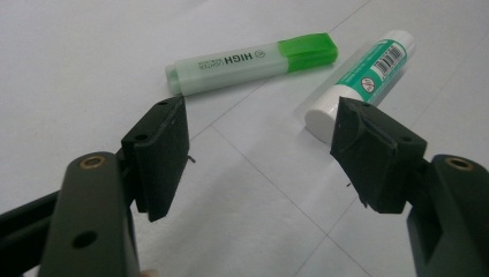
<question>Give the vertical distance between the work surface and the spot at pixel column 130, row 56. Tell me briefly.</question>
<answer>Its height is 0 mm.</answer>
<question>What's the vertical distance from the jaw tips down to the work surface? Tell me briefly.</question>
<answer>The drop is 45 mm.</answer>
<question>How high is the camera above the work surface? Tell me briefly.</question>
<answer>It's 138 mm up.</answer>
